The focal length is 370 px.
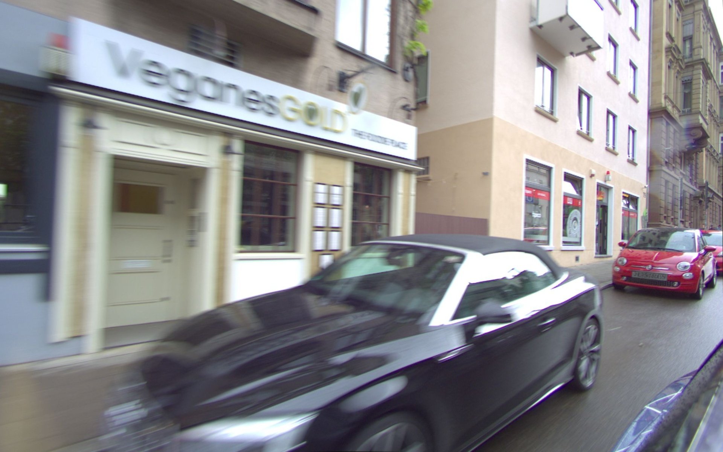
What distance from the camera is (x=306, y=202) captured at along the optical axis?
5731mm

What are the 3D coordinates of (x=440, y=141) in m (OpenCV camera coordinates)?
(2.37, -2.19, 10.64)

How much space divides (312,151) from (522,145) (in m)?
7.04

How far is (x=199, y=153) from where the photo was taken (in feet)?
15.6

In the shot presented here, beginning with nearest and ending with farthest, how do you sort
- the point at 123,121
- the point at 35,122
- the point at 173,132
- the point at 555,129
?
the point at 35,122
the point at 123,121
the point at 173,132
the point at 555,129

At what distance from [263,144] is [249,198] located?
7256 mm

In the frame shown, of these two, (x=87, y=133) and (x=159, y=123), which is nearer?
(x=87, y=133)

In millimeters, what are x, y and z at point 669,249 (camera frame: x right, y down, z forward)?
(7058, 593, 8435)

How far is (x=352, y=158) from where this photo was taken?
20.5 ft

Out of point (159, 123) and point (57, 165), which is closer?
point (57, 165)

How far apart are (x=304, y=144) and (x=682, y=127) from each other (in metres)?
28.9

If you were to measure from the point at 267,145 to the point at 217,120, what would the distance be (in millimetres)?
897

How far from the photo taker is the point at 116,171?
493cm

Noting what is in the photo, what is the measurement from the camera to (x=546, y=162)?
1132cm

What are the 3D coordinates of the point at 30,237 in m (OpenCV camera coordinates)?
(-3.22, 0.15, 3.69)

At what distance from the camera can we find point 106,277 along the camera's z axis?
4.86m

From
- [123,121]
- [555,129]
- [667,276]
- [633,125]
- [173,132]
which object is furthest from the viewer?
[633,125]

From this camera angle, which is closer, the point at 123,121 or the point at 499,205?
the point at 123,121

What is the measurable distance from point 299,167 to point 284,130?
2.01 ft

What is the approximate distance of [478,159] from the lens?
968cm

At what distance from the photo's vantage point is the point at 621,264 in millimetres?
8742

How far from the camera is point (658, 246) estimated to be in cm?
865

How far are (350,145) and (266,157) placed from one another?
6.29 feet
